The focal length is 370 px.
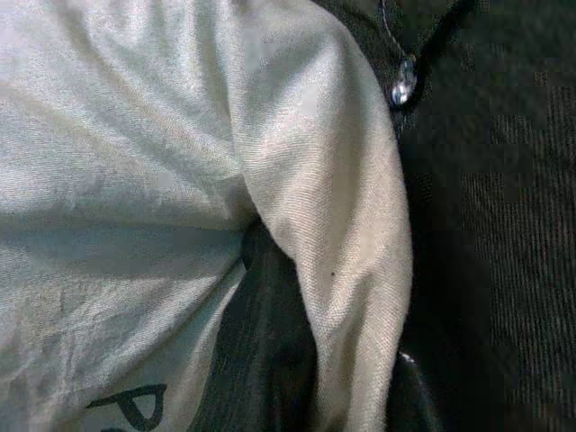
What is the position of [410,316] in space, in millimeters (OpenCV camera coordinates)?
(19, 16, 58)

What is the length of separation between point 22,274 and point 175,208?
3.5cm

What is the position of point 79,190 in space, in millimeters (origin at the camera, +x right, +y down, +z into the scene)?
(-44, -5, 77)

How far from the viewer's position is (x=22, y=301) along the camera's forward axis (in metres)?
0.076

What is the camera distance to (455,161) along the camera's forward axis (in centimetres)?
7.8

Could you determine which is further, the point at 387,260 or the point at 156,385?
the point at 156,385

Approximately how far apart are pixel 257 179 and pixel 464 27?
56mm

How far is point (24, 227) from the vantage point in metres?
0.075

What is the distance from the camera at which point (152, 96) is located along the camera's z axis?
0.260 feet

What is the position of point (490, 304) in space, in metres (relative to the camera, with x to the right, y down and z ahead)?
(0.041, 0.019, 0.074)

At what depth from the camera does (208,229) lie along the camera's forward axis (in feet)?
0.268

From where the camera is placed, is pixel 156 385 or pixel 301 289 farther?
pixel 156 385

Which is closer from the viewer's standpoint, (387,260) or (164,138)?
(387,260)

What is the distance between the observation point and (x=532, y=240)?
0.070 meters

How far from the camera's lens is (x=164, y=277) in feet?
0.268

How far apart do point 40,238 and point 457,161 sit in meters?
0.090

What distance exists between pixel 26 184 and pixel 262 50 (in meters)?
0.056

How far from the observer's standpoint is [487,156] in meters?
0.074

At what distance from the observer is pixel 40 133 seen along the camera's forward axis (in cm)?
8.2
